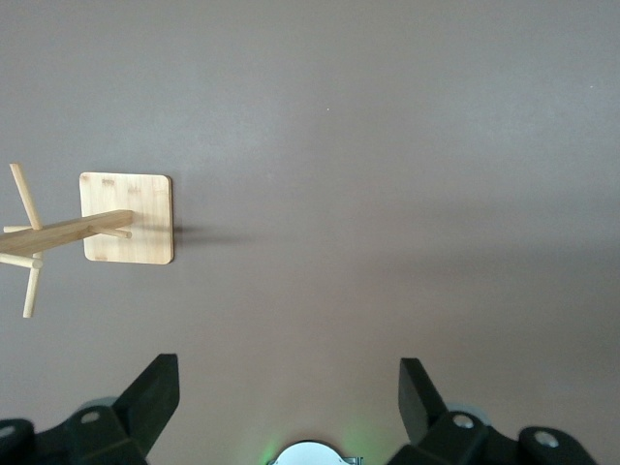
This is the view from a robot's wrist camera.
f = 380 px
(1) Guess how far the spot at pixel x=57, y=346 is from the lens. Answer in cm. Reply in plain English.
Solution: The distance between the lens and the spot at pixel x=57, y=346 is 72.5 cm.
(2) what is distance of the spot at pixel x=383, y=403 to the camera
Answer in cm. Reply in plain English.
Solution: The range from the camera to the spot at pixel x=383, y=403 is 72.2 cm.
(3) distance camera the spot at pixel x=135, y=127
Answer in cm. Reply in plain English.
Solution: The distance between the lens and the spot at pixel x=135, y=127 is 64.5 cm.
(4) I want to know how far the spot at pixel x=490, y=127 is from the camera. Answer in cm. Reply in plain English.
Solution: Along the camera's viewing axis, the spot at pixel x=490, y=127 is 62.5 cm out.
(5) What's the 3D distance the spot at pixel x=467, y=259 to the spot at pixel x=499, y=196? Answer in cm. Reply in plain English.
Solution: The segment joining the spot at pixel x=467, y=259 and the spot at pixel x=499, y=196 has a length of 12.1 cm.
